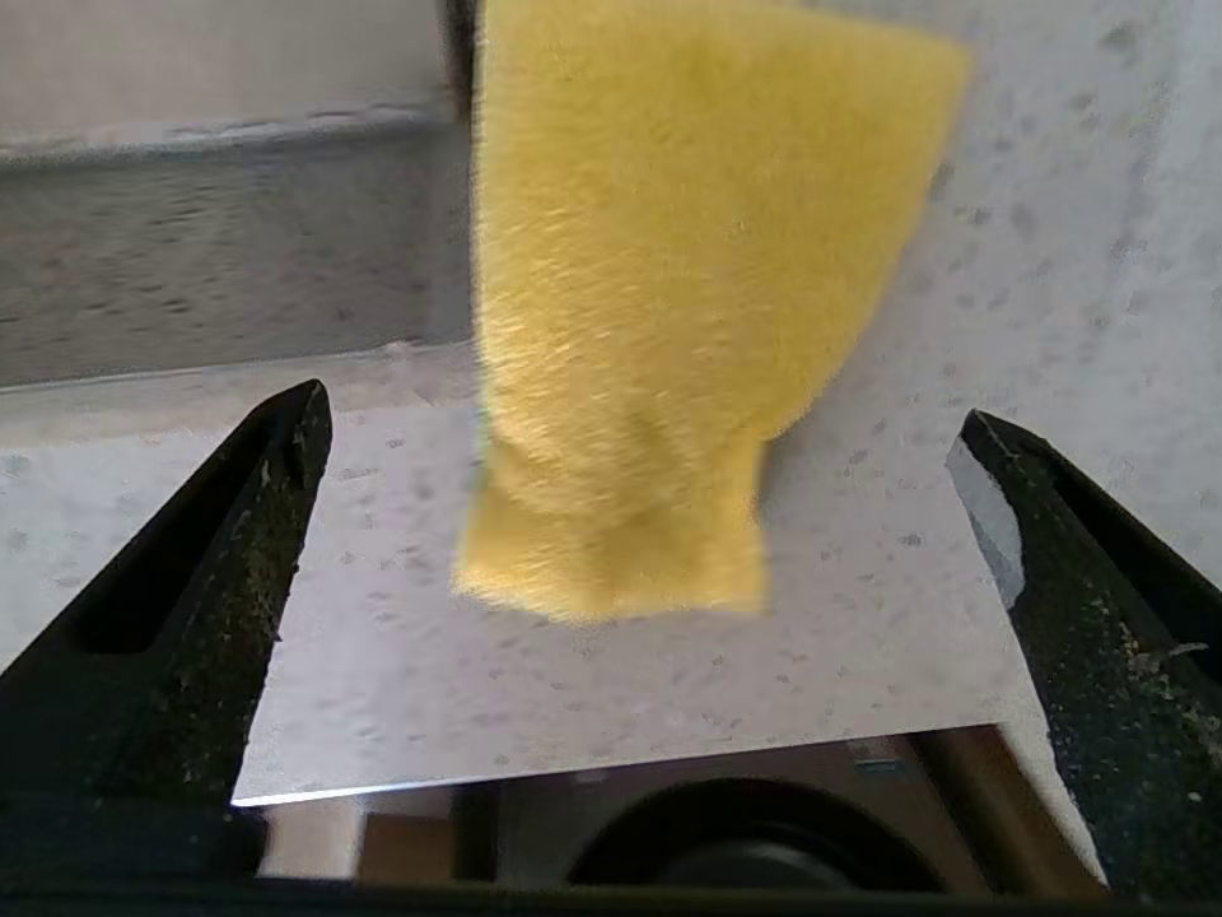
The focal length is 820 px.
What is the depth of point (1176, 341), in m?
0.14
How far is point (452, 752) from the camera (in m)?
0.17
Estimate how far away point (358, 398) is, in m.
0.15
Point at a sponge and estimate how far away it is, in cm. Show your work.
Pixel: (672, 317)
Edge pixels: (474, 302), (870, 318)
Span in pixels = √((870 - 474)² + (318 - 302)²) = 396 px
Actual span ≈ 5.7 cm
Depth = focal length × actual span / span in pixels = 820 × 5.7 / 396 = 11.8 cm
